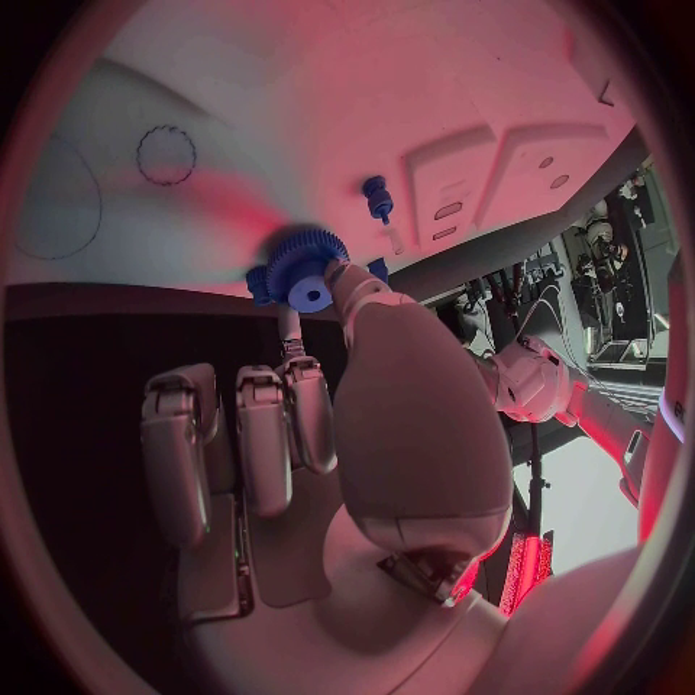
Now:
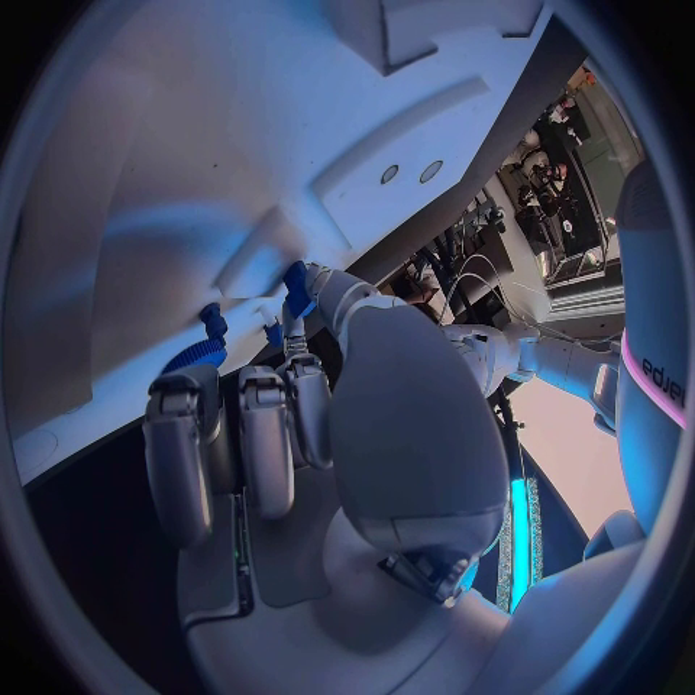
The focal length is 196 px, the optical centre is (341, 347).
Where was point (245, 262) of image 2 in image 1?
[450, 151]
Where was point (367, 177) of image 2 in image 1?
[537, 153]
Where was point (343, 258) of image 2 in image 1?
[467, 228]
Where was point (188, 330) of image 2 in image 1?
[343, 193]
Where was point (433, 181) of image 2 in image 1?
[552, 194]
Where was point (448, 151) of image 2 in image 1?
[573, 171]
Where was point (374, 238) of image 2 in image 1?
[494, 223]
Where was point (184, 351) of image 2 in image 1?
[316, 221]
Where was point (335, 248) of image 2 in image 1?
[474, 209]
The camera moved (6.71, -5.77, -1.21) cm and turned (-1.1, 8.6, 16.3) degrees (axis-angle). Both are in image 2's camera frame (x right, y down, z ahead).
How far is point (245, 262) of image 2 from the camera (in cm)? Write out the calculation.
In image 1: (450, 151)
Lens distortion: too large to triangulate
Depth ≈ 8.7 cm
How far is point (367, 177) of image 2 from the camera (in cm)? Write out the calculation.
In image 1: (537, 153)
Lens distortion: too large to triangulate
Depth ≈ 8.6 cm
